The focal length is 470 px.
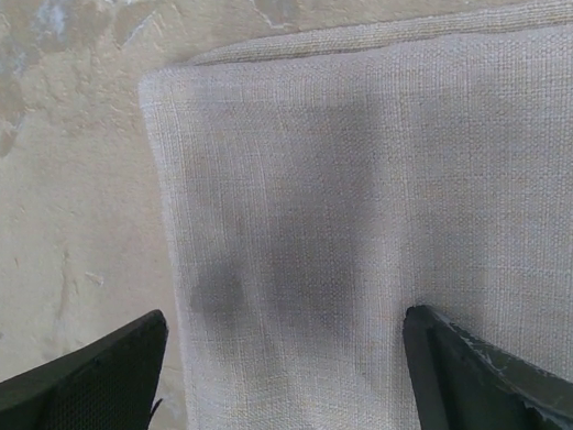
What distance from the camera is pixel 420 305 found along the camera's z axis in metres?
0.144

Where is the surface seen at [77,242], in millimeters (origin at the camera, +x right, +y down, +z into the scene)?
(-87, 12, 203)

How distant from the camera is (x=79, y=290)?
0.208m

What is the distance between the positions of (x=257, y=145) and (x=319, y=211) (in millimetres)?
29

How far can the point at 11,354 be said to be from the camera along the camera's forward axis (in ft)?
0.768

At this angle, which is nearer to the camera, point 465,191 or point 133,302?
point 465,191

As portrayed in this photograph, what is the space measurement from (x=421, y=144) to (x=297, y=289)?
6.3 centimetres

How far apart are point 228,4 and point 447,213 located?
0.096 meters

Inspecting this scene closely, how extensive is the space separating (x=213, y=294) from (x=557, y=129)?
12.2cm

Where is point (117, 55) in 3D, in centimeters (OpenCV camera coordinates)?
(-6.1, -5.7, 17.8)

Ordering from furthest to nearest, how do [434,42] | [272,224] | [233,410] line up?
[233,410], [272,224], [434,42]

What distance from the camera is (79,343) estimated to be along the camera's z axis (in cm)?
21.4

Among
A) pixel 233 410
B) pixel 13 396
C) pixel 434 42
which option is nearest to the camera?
pixel 13 396

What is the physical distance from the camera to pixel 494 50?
0.125m

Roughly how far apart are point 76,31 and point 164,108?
5.0cm

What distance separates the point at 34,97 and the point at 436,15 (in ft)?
0.515

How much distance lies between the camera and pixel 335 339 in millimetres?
158

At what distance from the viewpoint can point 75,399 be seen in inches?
3.67

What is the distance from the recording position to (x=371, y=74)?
13.9 cm

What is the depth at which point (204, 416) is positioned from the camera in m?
0.189

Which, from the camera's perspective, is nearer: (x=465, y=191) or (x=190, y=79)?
(x=465, y=191)

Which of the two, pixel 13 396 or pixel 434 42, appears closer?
pixel 13 396

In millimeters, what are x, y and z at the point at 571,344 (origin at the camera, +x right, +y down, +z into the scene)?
(82, 37, 129)
